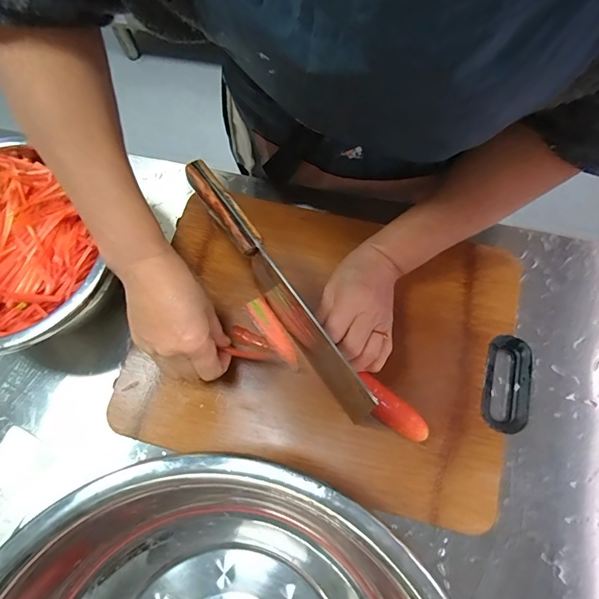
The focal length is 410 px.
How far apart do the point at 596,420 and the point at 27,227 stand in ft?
1.984

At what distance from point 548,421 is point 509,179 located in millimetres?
257

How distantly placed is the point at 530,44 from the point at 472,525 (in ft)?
1.239

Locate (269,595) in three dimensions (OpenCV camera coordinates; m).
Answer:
(-0.029, 0.278, 0.381)

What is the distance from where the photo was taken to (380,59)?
20.9cm

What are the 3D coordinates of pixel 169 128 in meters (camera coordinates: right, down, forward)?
(-0.438, -0.576, 1.365)

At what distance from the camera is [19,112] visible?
296mm

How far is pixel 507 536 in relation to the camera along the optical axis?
392 mm

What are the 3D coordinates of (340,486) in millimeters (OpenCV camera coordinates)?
(41, 184, 400)

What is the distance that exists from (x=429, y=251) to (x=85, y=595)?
43.2cm

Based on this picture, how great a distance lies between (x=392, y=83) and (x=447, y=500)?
0.357 metres

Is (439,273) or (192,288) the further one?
(439,273)

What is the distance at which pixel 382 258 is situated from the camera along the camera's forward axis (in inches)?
16.08

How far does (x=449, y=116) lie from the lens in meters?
0.248

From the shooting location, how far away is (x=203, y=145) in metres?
1.489

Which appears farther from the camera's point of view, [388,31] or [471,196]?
[471,196]

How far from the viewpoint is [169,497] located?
378 mm

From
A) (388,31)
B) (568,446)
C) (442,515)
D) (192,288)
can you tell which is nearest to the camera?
(388,31)

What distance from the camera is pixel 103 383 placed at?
48.3cm

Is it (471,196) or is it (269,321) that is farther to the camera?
(269,321)

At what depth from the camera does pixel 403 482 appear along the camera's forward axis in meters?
0.391

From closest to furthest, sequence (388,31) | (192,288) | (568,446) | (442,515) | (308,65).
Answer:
(388,31), (308,65), (192,288), (442,515), (568,446)

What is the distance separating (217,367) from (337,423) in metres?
0.138
